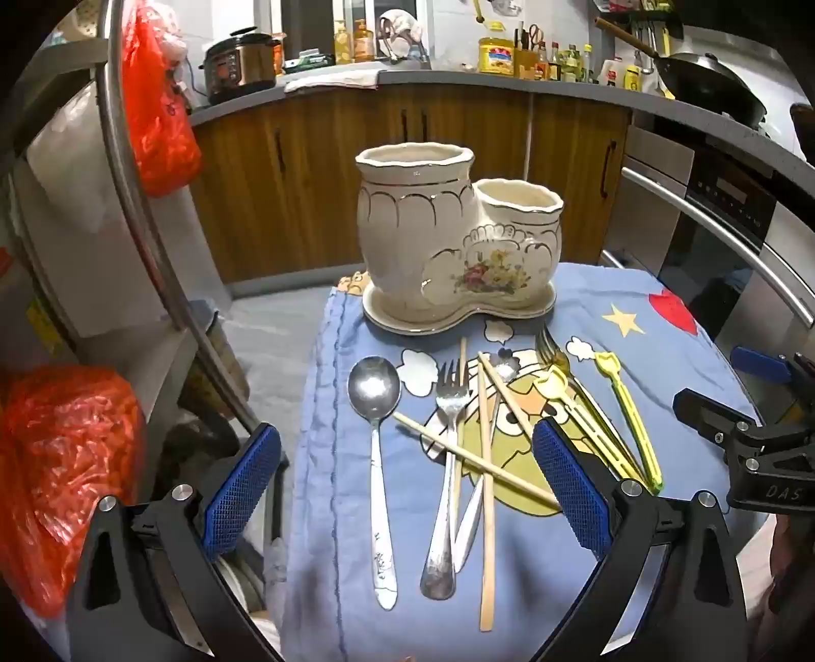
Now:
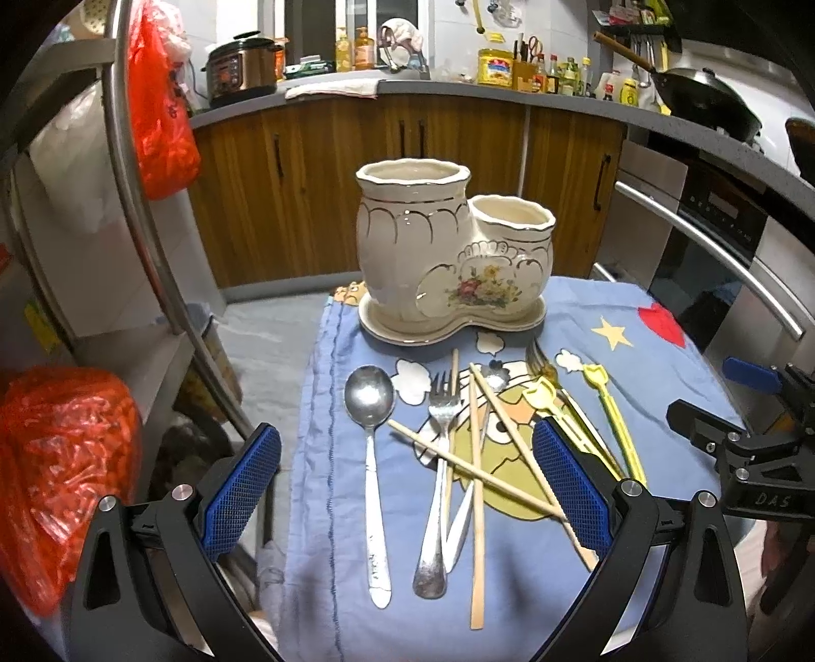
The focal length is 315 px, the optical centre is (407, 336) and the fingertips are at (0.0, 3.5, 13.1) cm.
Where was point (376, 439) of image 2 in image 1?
[382, 432]
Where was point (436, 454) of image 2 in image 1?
[444, 448]
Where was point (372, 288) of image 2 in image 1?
[375, 276]
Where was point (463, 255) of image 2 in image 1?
[468, 239]
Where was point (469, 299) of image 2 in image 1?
[477, 286]
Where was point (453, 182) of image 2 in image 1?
[456, 163]
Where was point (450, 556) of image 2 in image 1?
[458, 555]
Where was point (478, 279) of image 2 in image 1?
[484, 264]
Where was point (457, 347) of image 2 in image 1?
[465, 336]
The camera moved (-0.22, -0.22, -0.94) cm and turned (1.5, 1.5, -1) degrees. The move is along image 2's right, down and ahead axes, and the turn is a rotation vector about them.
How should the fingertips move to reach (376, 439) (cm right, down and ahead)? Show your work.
Same point in image 1: (382, 432)
Lens distortion: small
Corrected for the turn = (382, 432) rotated by (-1.5, -1.5, 1) degrees = (372, 441)
Shift in x = 372 − 376 = -4 px, too small to triangulate
Estimated depth ≈ 21.7 cm
Right of the camera ≈ -2.2 cm
Down from the camera ≈ 7.4 cm
From the fingertips = (right, down, depth) − fingertips = (-2.2, 7.4, 21.7) − (0.0, 3.5, 13.1) = (-2.2, 3.9, 8.6) cm
Would closing now pinch that exact spot? no
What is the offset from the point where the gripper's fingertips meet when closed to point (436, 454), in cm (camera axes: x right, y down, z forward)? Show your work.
Same point in image 1: (444, 448)
Lens distortion: small
Corrected for the turn = (444, 448) rotated by (-1.5, -1.5, 1) degrees = (434, 458)
Shift in y = 458 − 454 = 4 px, too small to triangulate
Estimated depth ≈ 20.8 cm
Right of the camera ≈ 2.0 cm
Down from the camera ≈ 8.3 cm
From the fingertips = (right, down, depth) − fingertips = (2.0, 8.3, 20.8) − (0.0, 3.5, 13.1) = (2.0, 4.8, 7.7) cm
Would closing now pinch that exact spot? no
